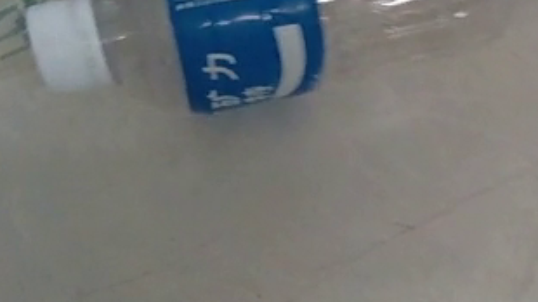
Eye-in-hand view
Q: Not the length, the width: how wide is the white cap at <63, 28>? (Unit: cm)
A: Roughly 2.0cm.
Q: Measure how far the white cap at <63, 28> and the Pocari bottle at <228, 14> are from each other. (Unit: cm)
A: My estimate is 5.3cm.
